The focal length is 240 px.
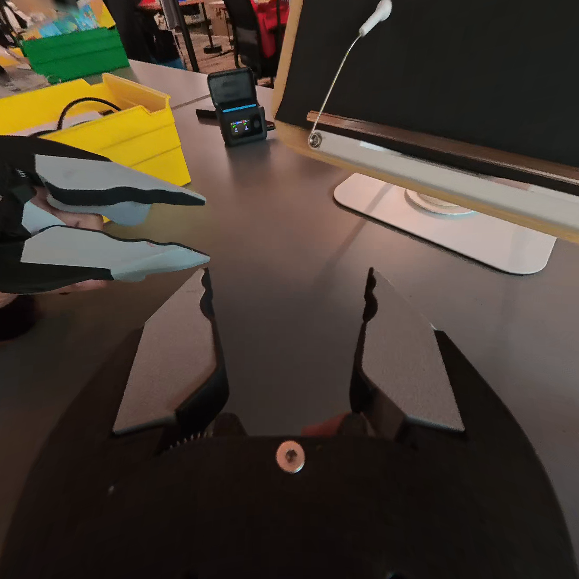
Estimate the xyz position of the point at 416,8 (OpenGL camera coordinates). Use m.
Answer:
(0.084, 0.187, -0.162)

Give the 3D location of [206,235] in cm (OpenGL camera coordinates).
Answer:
(-9.8, 6.4, -28.5)

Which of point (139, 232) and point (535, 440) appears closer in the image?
point (535, 440)

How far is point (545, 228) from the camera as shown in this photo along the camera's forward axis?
149 mm

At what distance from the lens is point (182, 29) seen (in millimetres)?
1312

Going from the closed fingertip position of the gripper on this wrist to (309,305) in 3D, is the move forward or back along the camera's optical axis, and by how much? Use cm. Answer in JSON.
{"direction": "forward", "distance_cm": 6.4}

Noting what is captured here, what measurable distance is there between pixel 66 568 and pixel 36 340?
0.846ft

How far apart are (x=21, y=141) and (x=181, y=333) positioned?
17.8cm

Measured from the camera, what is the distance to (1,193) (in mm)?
135

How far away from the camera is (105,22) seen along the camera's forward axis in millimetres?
794

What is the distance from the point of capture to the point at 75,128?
0.24 meters

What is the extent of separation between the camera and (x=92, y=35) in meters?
0.78

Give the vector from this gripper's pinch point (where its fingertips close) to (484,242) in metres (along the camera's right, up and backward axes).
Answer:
(0.196, 0.033, -0.091)

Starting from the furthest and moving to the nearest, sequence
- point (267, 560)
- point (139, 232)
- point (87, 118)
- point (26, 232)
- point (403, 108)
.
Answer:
point (87, 118)
point (139, 232)
point (403, 108)
point (26, 232)
point (267, 560)

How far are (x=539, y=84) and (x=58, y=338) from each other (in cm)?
38.8

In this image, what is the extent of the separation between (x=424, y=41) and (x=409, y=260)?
16.1cm

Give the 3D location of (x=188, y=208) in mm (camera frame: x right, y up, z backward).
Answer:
(-133, 107, -321)

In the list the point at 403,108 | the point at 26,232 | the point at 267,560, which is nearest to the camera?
the point at 267,560

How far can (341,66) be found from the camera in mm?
180

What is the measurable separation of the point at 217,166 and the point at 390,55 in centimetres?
28.4

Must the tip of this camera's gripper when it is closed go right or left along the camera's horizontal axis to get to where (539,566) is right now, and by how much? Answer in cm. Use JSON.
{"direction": "right", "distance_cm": 4.2}

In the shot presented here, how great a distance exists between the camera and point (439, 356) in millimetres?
78

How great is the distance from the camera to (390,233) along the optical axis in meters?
0.27

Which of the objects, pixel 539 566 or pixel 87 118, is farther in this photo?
pixel 87 118

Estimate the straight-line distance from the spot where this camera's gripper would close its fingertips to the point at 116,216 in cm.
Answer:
15.4

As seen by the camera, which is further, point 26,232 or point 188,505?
point 26,232

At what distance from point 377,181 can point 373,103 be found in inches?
5.60
